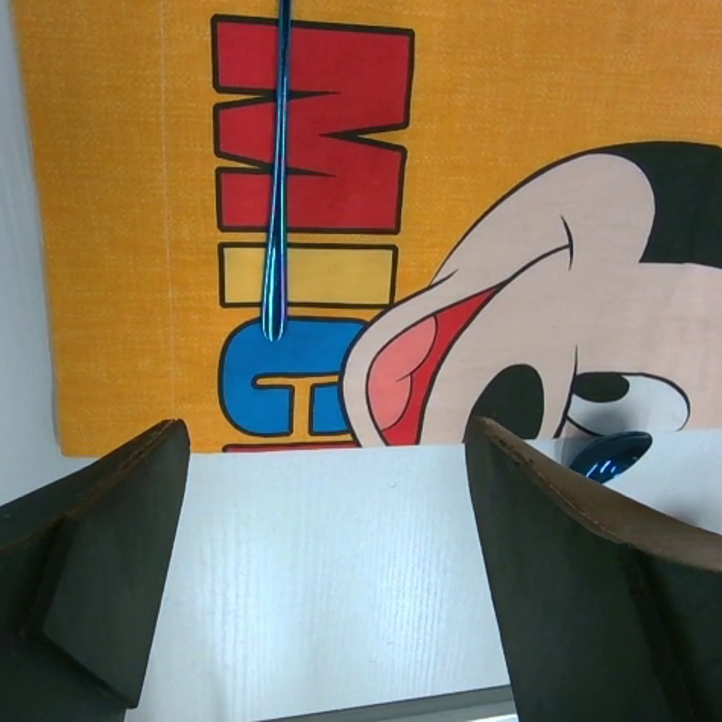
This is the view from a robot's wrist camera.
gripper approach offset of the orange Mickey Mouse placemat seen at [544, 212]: 131 millimetres
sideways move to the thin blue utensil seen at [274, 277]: 21 millimetres left
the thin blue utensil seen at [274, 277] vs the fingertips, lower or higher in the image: higher
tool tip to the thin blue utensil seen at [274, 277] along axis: 102 millimetres
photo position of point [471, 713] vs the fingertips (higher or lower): lower
